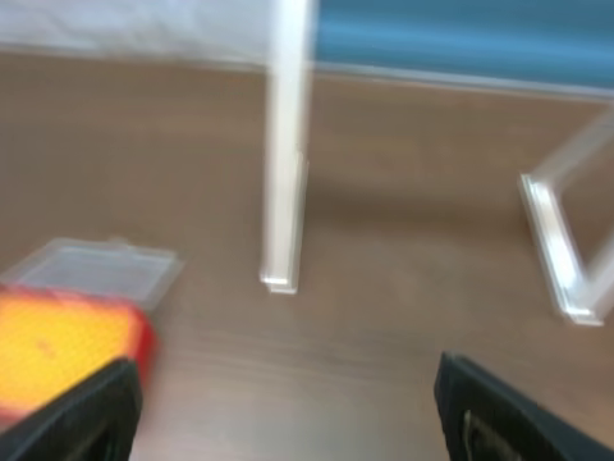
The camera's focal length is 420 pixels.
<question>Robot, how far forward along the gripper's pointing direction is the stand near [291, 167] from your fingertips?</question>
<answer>Something like 8.7in.</answer>
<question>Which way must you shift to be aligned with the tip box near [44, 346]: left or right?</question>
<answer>Left!</answer>
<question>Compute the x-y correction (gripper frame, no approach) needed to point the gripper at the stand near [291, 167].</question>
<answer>It's 0.1in left and 1.2in down in the gripper's frame.</answer>
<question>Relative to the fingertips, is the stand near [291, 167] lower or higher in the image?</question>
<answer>The stand near [291, 167] is higher in the image.</answer>
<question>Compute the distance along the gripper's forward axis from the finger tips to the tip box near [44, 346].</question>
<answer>Approximately 6.2in.</answer>
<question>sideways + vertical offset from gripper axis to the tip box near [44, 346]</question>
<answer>It's 7.3in left and 5.8in down.</answer>
